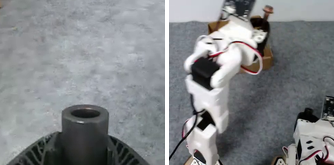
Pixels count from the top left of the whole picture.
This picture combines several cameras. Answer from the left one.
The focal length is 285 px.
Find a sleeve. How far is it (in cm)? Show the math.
Position in the image: (84, 134)
Endpoints: (63, 152), (107, 152)
Size in pixels = 107 - 63 = 44 px
True size ≈ 1.8 cm
Depth = focal length × true size / size in pixels = 285 × 1.8 / 44 = 11.7 cm
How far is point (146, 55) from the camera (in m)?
0.307
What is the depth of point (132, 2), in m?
0.334
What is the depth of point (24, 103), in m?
0.289
